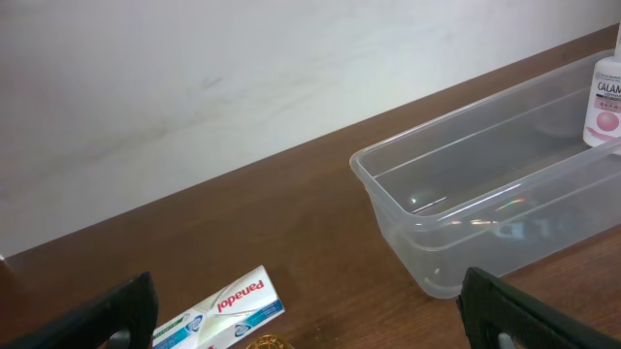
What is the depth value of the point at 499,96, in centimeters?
31.3
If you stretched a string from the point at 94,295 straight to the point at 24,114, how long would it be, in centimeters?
32.9
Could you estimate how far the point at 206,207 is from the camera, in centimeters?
53.4
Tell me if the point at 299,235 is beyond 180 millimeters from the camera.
Yes
